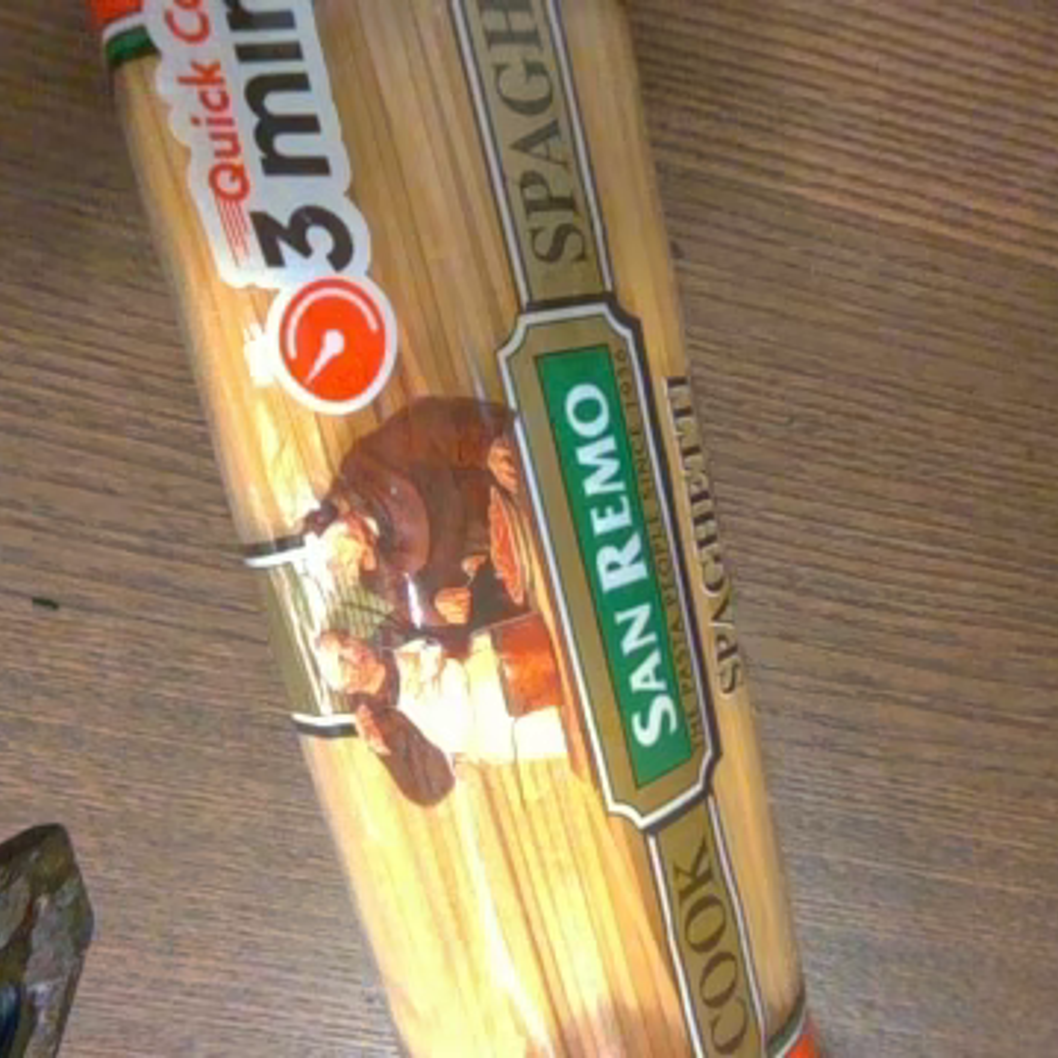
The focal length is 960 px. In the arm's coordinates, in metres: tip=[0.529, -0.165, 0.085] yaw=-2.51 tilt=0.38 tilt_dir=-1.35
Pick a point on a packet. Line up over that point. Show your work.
Packet: pixel (509, 559)
Spot straight below the gripper: (538, 738)
Offset right in the picture ≈ -0.004 m
Offset up in the picture ≈ 0.027 m
Picture right, in the arm's axes = (cos(yaw), sin(yaw)) = (cos(-2.51), sin(-2.51)) = (-0.807, -0.590)
Picture up, in the arm's axes = (-sin(yaw), cos(yaw)) = (0.590, -0.807)
Move = offset right · picture right + offset up · picture up = -0.004 · (-0.807, -0.590) + 0.027 · (0.590, -0.807) = (0.019, -0.019) m
Target = tip + move = (0.529, -0.165) + (0.019, -0.019) = (0.548, -0.184) m
Length of the move = √(0.019² + (-0.019)²) = 0.027 m
Already lined up (within 0.02 m)? 0.027 ≥ 0.02, so no
